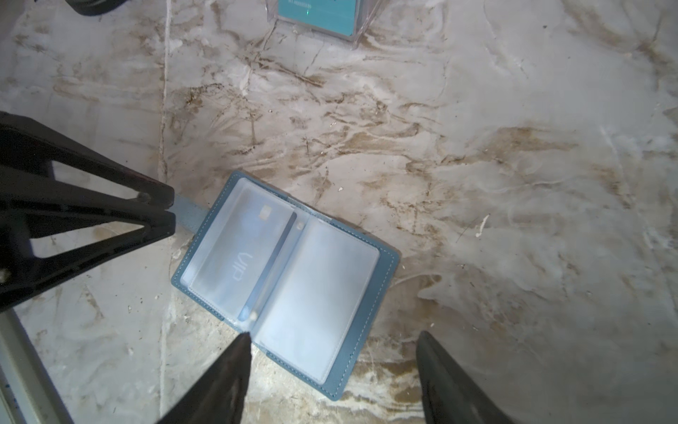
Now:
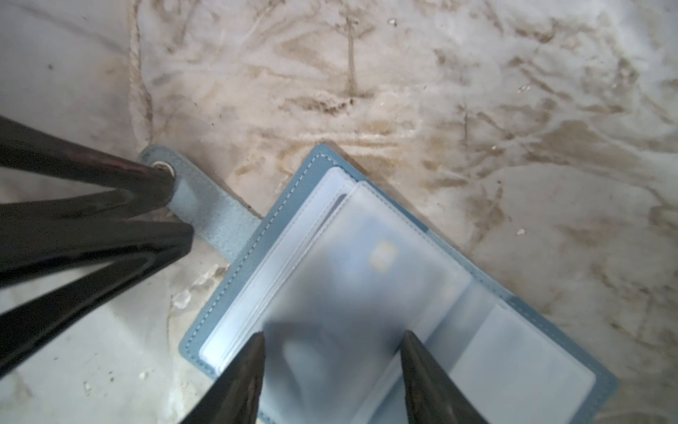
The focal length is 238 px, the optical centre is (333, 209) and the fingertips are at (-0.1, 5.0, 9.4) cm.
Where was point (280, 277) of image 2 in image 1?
[218, 231]
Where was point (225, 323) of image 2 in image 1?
[194, 259]
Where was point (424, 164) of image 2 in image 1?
[289, 167]
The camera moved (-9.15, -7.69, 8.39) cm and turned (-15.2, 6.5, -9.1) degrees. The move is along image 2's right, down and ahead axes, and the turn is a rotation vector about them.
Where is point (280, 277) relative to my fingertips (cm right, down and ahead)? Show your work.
In image 1: (218, 231)
Lens distortion: small
Without the rotation = (218, 231) rotated by (15.2, -6.5, 9.1) degrees = (183, 144)
Parallax in y = 144 - 277 = -133 px
Pixels from centre = 144 - 209 = -65 px
Depth = (focal length · move down - pixels from centre · move ahead) / parallax = (238 · (-7.69) - (-65) · 8.39) / (-133) = (-1830.22 - (-545.35)) / (-133) = -1284.87 / (-133) = 9.7 cm
Right of the camera ≈ -2.1 cm
Down from the camera ≈ 2.6 cm
Offset = (right, down, depth) - fingertips = (-2.1, 2.6, 9.7) - (-0.1, 5.0, 9.4) = (-2.0, -2.4, 0.3) cm
Between the fingers? no
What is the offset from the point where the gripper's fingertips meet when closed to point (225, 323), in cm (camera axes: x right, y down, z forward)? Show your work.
In image 1: (194, 259)
Lens distortion: small
Without the rotation = (194, 259) rotated by (15.2, -6.5, 9.1) degrees = (155, 170)
Parallax in y = 170 - 323 = -153 px
Pixels from centre = 170 - 209 = -39 px
Depth = (focal length · move down - pixels from centre · move ahead) / parallax = (238 · (-7.69) - (-39) · 8.39) / (-153) = (-1830.22 - (-327.21)) / (-153) = -1503.01 / (-153) = 9.8 cm
Right of the camera ≈ -4.5 cm
Down from the camera ≈ 4.4 cm
Offset = (right, down, depth) - fingertips = (-4.5, 4.4, 9.8) - (-0.1, 5.0, 9.4) = (-4.4, -0.6, 0.4) cm
Between the fingers? maybe
